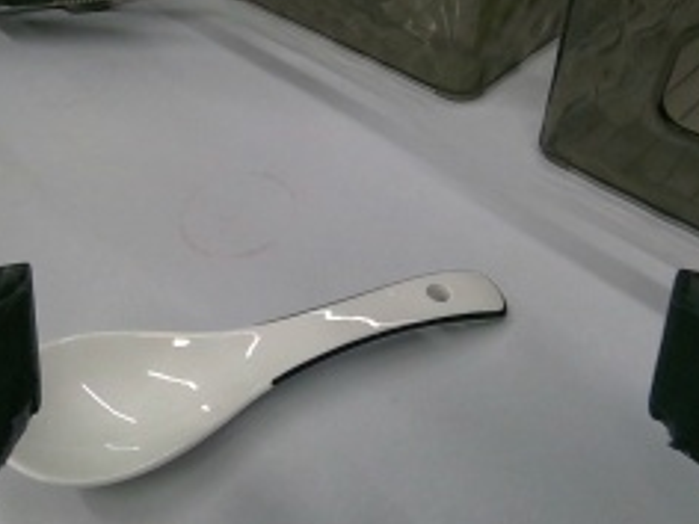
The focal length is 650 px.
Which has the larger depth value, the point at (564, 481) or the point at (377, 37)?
The point at (377, 37).
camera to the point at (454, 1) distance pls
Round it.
Approximately 22cm.
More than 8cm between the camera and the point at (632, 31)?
Yes.
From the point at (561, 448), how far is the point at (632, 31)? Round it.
Approximately 11cm.
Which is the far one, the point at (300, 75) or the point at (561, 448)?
The point at (300, 75).
